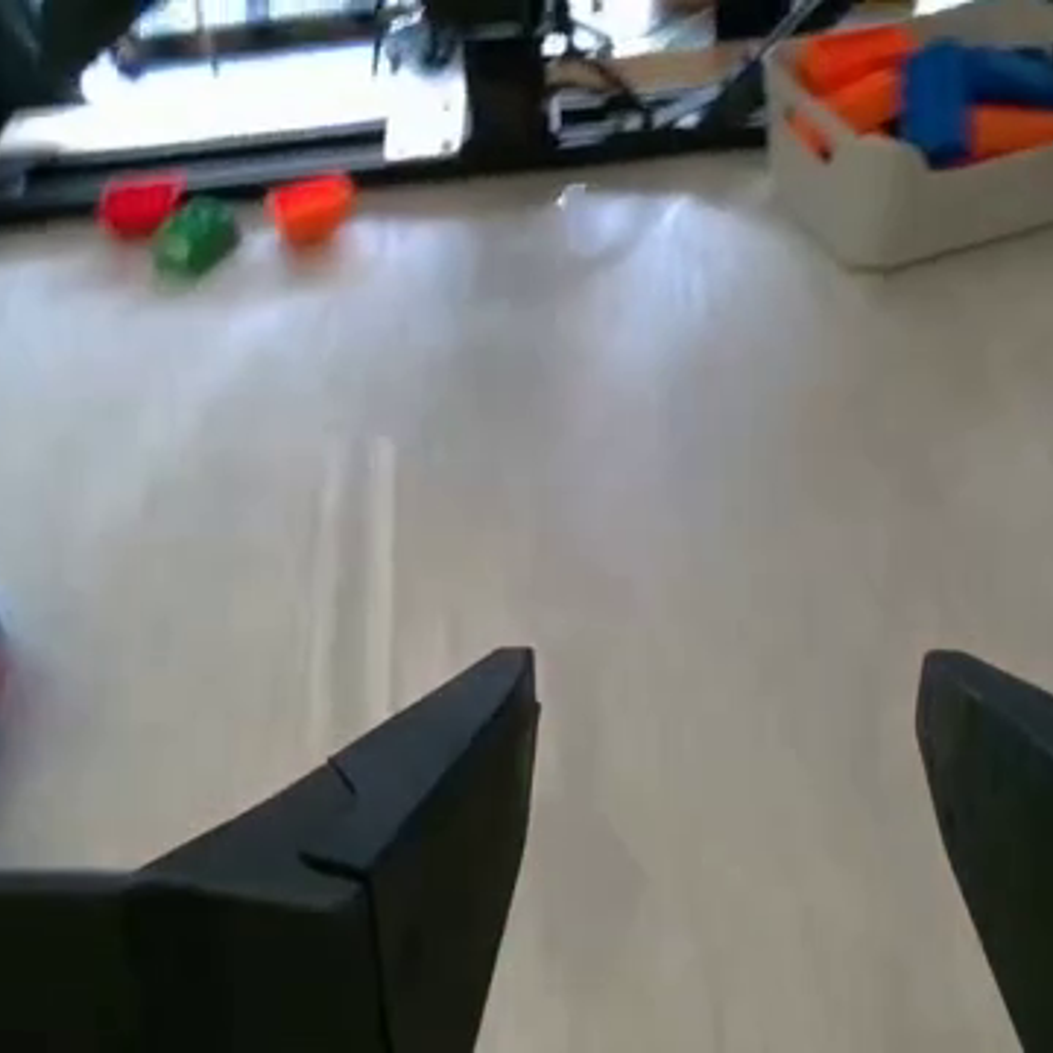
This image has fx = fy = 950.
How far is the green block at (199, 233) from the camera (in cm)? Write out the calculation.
Actual size ≈ 5.7 cm
Opposite edges: (161, 272), (225, 208)
Apparent size = sqrt((225 - 161)^2 + (272 - 208)^2) = 91 px
Depth = focal length * actual size / apparent size = 950 * 5.7 / 91 = 59.5 cm
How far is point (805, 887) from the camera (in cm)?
31.8
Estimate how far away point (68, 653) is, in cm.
40.0
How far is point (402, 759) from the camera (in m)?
0.078
